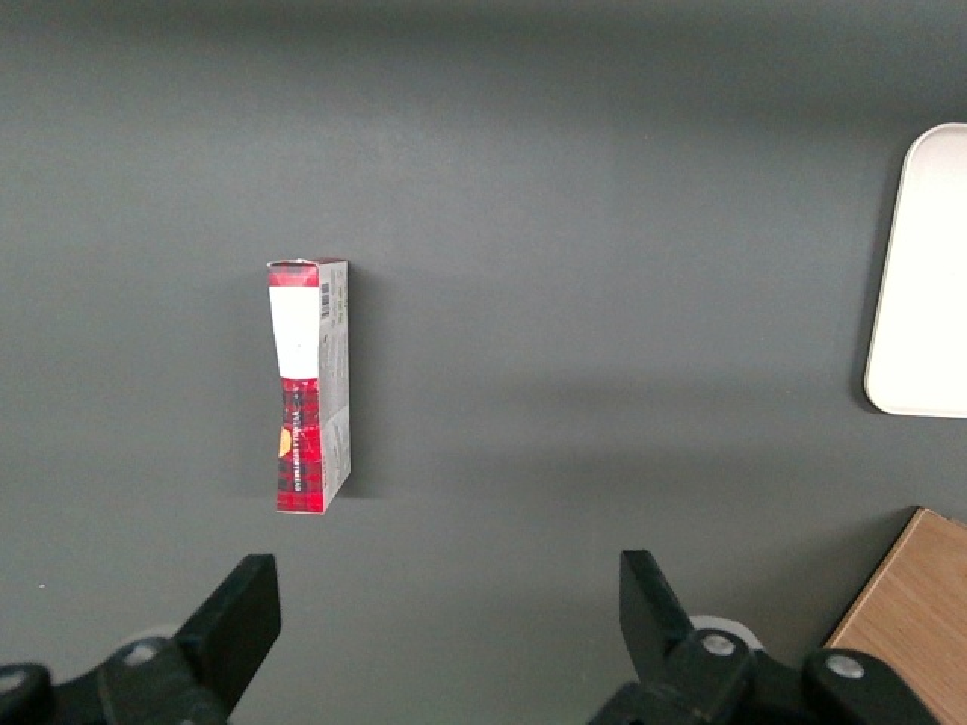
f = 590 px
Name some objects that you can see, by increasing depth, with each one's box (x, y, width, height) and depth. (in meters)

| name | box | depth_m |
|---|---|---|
| red and white box | [269, 258, 82, 256] | 0.436 |
| brown wooden board | [826, 509, 141, 216] | 0.540 |
| white tray | [866, 124, 101, 294] | 0.548 |

